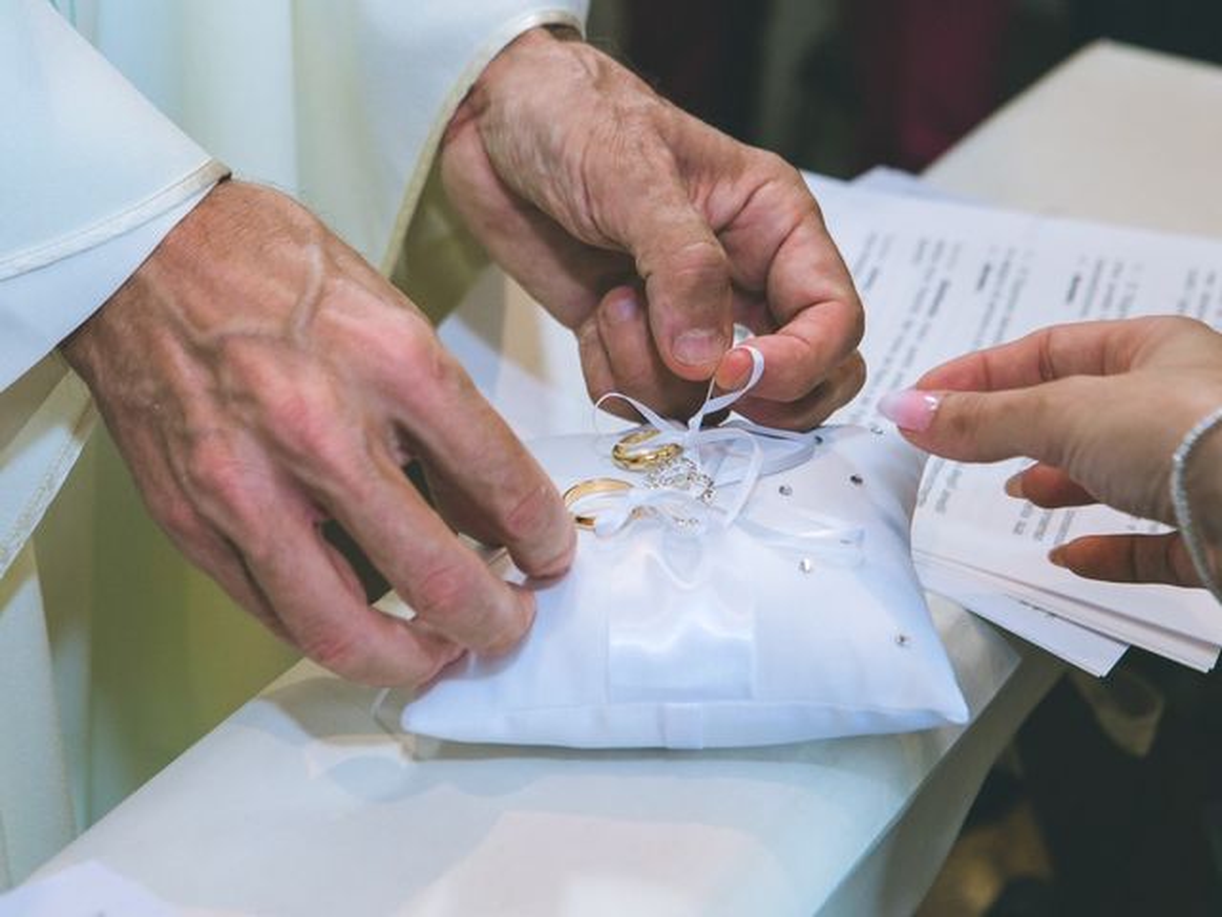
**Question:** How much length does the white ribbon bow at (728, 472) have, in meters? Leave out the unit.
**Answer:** 0.090

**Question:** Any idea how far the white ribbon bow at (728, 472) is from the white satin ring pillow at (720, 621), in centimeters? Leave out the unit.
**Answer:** 6.3

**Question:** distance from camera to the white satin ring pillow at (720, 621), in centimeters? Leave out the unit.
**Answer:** 63.2

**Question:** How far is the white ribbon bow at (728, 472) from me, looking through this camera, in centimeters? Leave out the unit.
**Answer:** 67.8

